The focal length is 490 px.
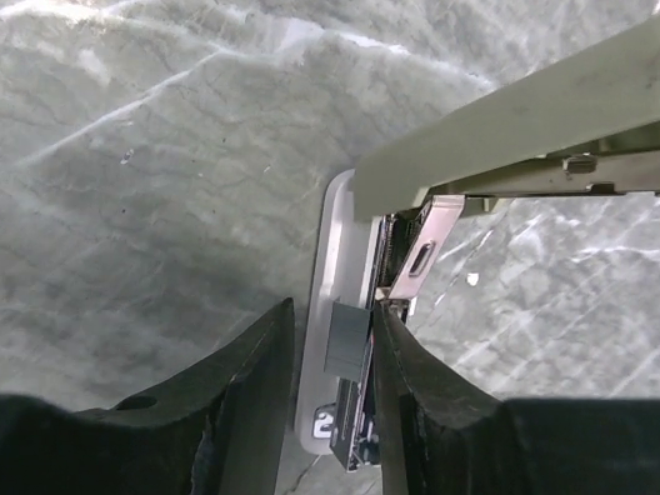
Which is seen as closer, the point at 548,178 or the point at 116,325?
the point at 548,178

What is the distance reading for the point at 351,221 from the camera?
158mm

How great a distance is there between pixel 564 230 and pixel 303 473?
16.0 centimetres

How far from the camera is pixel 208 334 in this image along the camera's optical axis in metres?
0.159

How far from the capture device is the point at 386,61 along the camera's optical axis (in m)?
0.163

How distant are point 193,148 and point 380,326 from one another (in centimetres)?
7.3

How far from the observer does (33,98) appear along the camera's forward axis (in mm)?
121

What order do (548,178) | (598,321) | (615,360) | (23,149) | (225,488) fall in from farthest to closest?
(615,360), (598,321), (23,149), (548,178), (225,488)

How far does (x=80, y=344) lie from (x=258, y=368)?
74mm

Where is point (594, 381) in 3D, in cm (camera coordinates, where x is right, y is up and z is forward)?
(15.5, -7.9, 28.0)

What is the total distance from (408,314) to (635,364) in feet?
0.742

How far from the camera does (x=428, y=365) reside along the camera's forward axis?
93mm

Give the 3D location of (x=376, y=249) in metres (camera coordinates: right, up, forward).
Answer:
(0.014, -0.001, 0.146)

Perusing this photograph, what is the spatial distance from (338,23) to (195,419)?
0.420ft

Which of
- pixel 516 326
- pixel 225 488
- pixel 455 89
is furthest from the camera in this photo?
pixel 516 326

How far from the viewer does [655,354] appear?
1.009 feet

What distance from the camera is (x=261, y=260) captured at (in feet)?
0.527

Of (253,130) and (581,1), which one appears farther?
(581,1)

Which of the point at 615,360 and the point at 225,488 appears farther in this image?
the point at 615,360

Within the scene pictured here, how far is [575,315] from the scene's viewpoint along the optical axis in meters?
0.253

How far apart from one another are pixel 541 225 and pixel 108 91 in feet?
0.597

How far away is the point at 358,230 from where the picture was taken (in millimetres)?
153

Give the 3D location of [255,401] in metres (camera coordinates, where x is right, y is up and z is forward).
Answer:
(-0.013, -0.028, 0.089)
